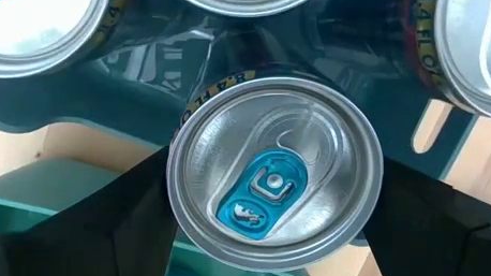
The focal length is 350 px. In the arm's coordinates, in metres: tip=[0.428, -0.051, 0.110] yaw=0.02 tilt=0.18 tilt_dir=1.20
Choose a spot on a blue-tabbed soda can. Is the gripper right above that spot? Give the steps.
Blue-tabbed soda can: pixel (272, 177)
Spot straight below the gripper: (273, 161)
Gap right in the picture ≈ -0.004 m
Gap up in the picture ≈ 0.006 m, after correcting for the viewing angle (in raw pixels, the point is below the landing spot)
Picture right, in the arm's axes = (cos(yaw), sin(yaw)) = (cos(0.02), sin(0.02)) = (1.000, 0.020)
Picture up, in the arm's axes = (-sin(yaw), cos(yaw)) = (-0.020, 1.000)
Move = gap right * picture right + gap up * picture up = -0.004 * (1.000, 0.020) + 0.006 * (-0.020, 1.000) = (-0.004, 0.006) m
Goal = tip + move = (0.428, -0.051) + (-0.004, 0.006) = (0.424, -0.045) m
Distance to move = sqrt((-0.004)^2 + 0.006^2) = 0.007 m
Lined up (within 0.02 m)? 0.007 < 0.02, so yes
